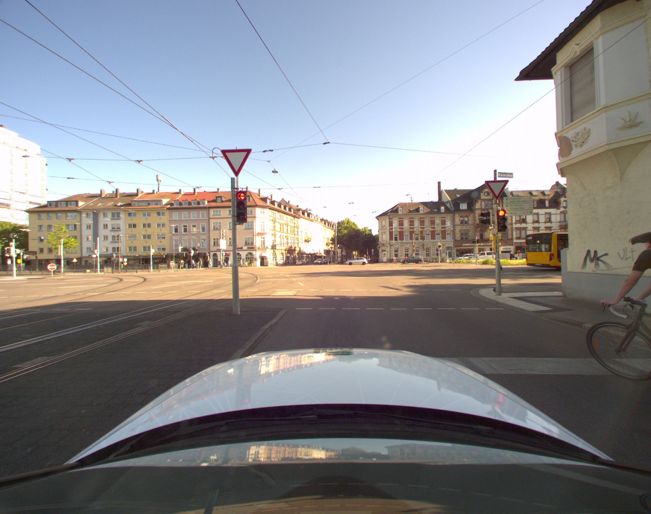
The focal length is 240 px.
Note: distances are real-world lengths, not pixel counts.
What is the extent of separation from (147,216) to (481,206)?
79.0 m

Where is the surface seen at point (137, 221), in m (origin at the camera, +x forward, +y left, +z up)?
(58.51, 46.25, 8.08)

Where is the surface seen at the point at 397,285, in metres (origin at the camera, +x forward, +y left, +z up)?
(12.22, -3.36, -1.49)

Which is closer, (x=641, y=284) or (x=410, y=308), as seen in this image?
(x=641, y=284)

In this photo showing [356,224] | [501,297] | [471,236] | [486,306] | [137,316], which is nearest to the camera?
[137,316]

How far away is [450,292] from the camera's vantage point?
9.97 meters

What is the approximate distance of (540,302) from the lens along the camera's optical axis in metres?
7.32

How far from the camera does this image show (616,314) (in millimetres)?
2896

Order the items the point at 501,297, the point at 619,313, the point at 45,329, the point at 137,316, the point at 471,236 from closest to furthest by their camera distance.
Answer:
the point at 619,313
the point at 45,329
the point at 137,316
the point at 501,297
the point at 471,236

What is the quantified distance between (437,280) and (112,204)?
76515 millimetres

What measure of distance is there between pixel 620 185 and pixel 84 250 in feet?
278

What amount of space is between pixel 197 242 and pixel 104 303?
182ft

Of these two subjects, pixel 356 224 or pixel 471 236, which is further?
pixel 356 224

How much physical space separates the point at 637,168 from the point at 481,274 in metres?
12.7

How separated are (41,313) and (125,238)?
66.2 meters

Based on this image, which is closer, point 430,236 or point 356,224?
point 430,236

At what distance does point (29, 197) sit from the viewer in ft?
259

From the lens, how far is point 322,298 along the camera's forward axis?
862cm

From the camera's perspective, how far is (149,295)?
33.2 feet

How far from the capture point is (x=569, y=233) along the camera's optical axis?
751 cm

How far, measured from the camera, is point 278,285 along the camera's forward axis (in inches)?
501

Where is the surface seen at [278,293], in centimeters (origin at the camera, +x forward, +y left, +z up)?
(963, 203, -149)

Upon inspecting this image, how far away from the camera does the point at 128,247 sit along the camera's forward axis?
58660 mm
